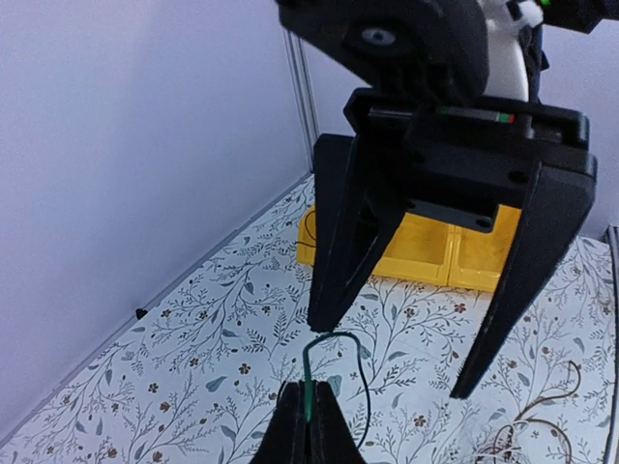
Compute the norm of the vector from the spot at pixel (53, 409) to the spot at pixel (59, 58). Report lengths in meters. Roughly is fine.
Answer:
0.54 m
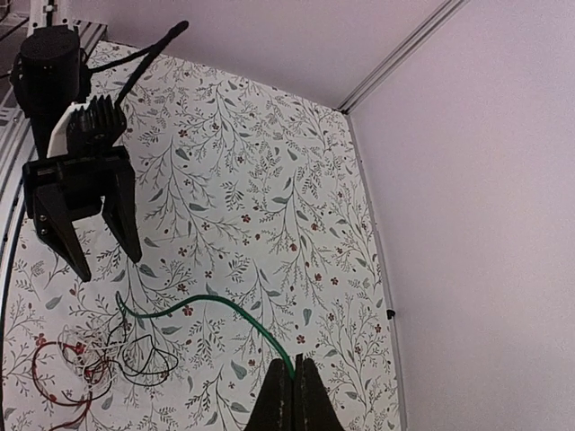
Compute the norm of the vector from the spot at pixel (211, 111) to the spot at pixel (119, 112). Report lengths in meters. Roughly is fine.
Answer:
0.47 m
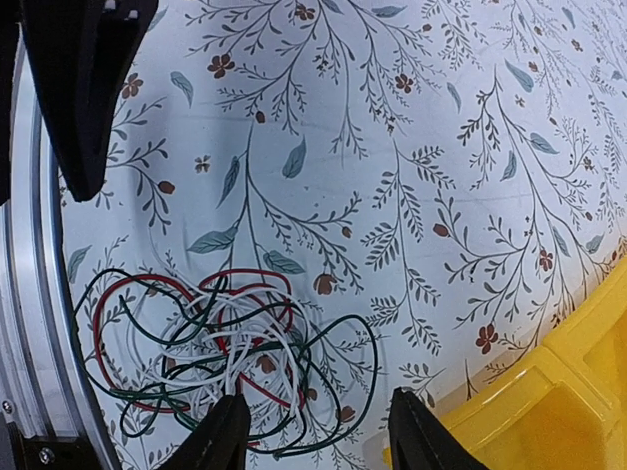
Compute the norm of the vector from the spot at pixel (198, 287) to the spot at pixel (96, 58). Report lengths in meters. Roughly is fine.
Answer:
0.13 m
